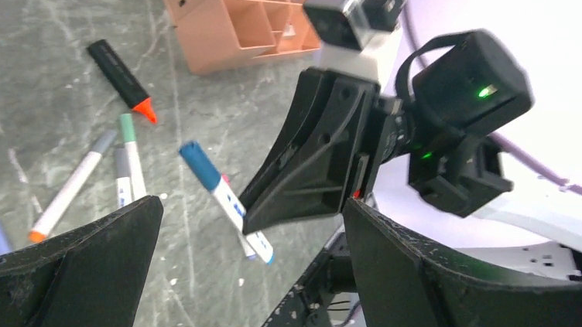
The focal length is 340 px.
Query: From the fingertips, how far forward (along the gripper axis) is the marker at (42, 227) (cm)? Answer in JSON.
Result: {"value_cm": 5.0}
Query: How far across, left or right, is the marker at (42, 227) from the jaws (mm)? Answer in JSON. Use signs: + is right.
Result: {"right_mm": -177}
